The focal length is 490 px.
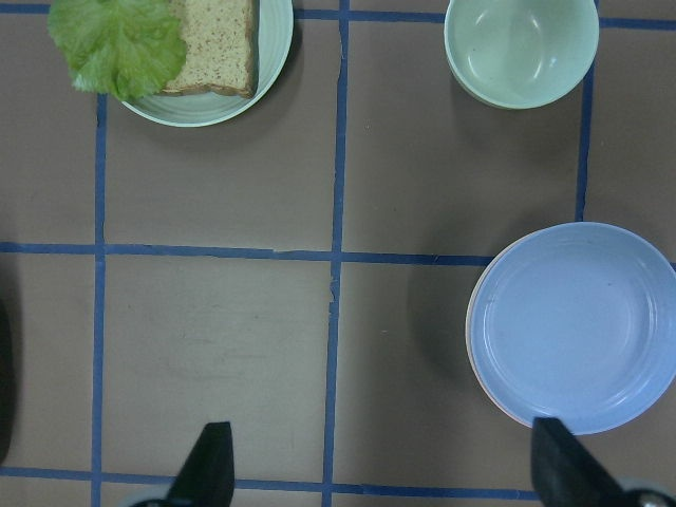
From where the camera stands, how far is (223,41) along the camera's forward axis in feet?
1.486

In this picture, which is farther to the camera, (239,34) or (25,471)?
(25,471)

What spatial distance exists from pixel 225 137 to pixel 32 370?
30.8 centimetres

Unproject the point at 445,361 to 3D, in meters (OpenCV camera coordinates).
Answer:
(0.098, 0.110, 0.493)

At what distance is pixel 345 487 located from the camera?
0.497m

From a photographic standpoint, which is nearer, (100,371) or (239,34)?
(239,34)

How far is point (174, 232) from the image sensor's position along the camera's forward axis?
0.489 m

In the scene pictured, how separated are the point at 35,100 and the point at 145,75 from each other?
122 mm

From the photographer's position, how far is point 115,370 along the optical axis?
1.639 feet

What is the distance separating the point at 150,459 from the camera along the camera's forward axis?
505mm

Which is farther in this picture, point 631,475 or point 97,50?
point 631,475

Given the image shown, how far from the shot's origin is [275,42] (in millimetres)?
463

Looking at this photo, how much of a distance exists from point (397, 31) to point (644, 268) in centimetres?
32.4

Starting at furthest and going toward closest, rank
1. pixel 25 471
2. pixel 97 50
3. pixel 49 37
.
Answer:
pixel 25 471, pixel 49 37, pixel 97 50

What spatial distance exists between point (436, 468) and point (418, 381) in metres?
0.093

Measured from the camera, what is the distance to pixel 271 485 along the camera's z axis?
501 millimetres

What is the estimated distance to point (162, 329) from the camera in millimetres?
495

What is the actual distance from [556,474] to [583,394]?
0.412 metres

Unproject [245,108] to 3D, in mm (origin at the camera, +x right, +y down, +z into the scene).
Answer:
(-94, -133, 458)

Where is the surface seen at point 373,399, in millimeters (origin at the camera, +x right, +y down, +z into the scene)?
(27, 149, 498)

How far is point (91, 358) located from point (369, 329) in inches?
11.13

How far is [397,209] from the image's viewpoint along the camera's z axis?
483mm

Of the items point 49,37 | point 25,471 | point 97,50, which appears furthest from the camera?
point 25,471
